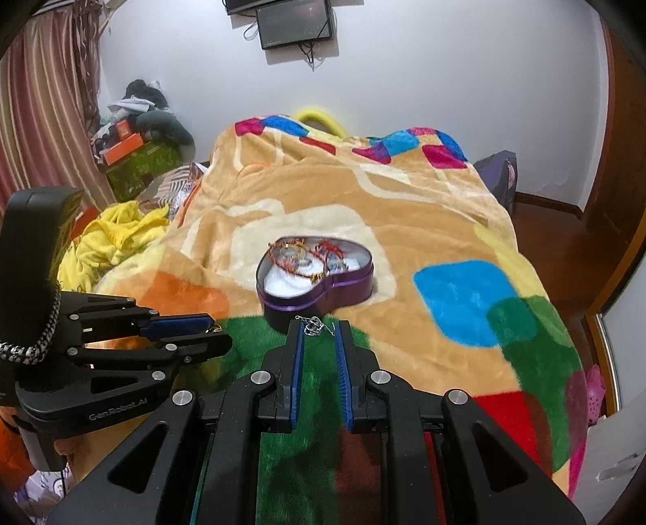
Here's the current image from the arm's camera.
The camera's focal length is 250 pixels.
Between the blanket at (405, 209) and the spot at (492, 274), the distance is 143 mm.
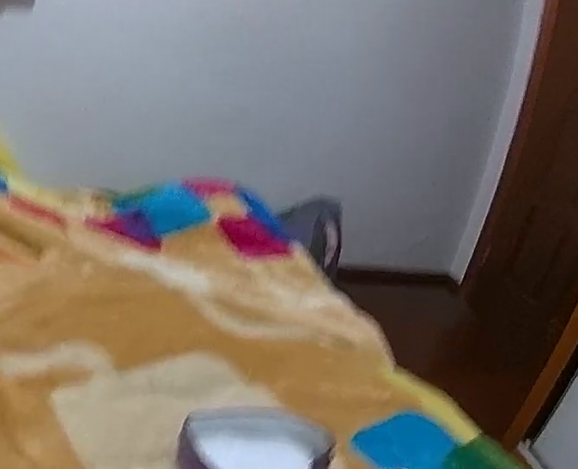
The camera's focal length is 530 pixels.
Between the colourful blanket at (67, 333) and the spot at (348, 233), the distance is 1743 mm.
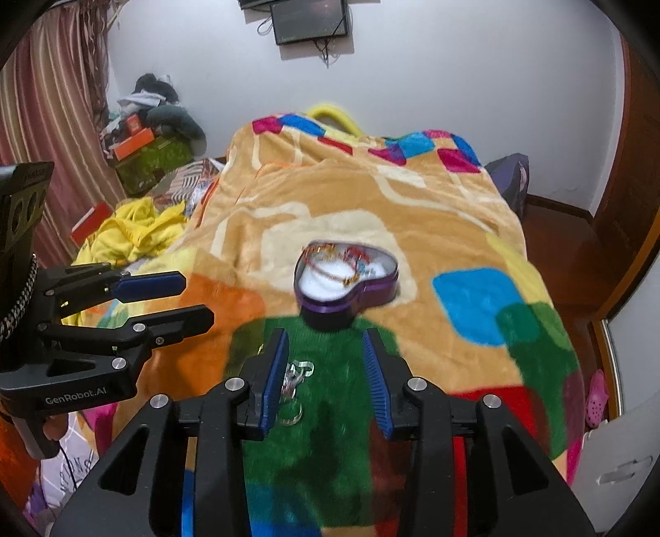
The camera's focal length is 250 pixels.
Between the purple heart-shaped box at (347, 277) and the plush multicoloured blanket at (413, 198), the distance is 197 mm.
